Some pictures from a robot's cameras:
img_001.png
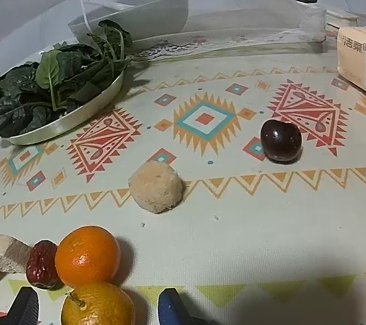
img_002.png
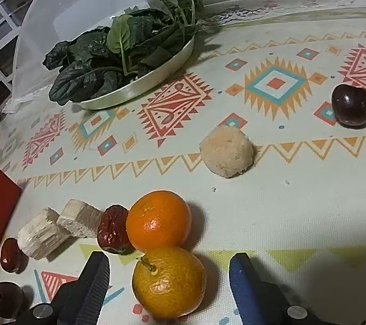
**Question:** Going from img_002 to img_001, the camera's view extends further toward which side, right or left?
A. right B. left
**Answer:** A

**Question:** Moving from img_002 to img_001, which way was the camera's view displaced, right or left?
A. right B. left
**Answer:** A

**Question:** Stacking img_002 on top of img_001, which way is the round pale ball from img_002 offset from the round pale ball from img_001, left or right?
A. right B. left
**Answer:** A

